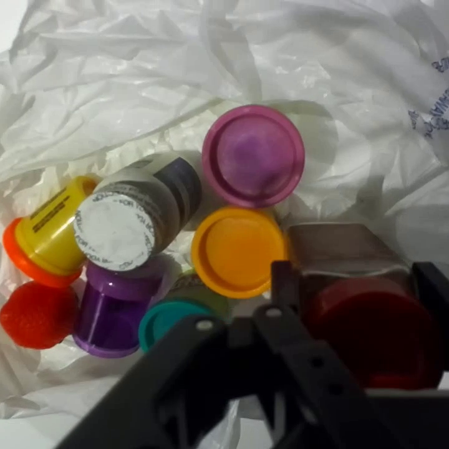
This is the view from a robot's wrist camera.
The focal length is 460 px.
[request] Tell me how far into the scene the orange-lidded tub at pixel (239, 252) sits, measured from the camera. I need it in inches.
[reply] about 9.6 in
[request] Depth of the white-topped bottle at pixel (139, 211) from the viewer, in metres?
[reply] about 0.205 m
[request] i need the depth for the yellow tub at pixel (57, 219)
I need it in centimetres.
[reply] about 25.9 cm
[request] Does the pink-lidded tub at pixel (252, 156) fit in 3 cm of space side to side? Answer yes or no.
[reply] no
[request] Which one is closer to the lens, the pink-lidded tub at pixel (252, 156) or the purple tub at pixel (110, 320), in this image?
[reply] the pink-lidded tub
